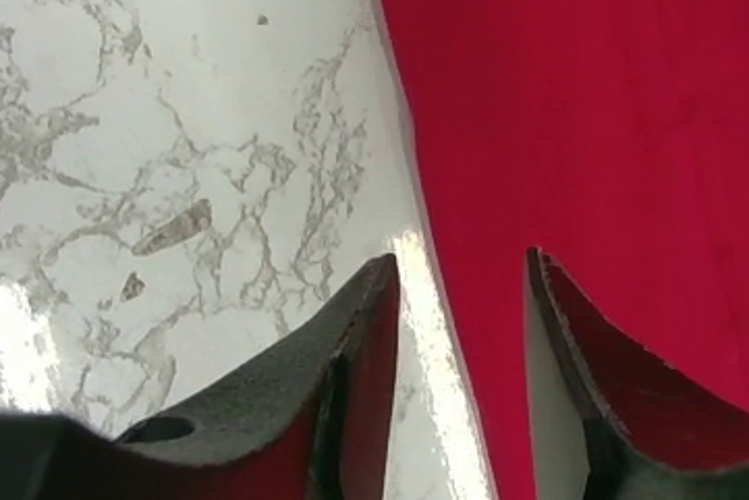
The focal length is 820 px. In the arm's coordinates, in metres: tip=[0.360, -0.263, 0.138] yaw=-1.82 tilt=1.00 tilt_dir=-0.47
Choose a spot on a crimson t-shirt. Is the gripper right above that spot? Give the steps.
Crimson t-shirt: at (662, 7)
Going straight down, the gripper lands at: (340, 261)
Error right in the image ~ 0.113 m
Error up in the image ~ 0.090 m
Image right, in the arm's axes = (cos(yaw), sin(yaw)) = (cos(-1.82), sin(-1.82)) = (-0.247, -0.969)
Image up, in the arm's axes = (-sin(yaw), cos(yaw)) = (0.969, -0.247)
Move = error right * image right + error up * image up = 0.113 * (-0.247, -0.969) + 0.090 * (0.969, -0.247) = (0.059, -0.132) m
Target = tip + move = (0.360, -0.263) + (0.059, -0.132) = (0.419, -0.395) m
Length of the move = sqrt(0.059**2 + (-0.132)**2) = 0.145 m
Lined up (within 0.02 m)? 0.145 >= 0.02, so no
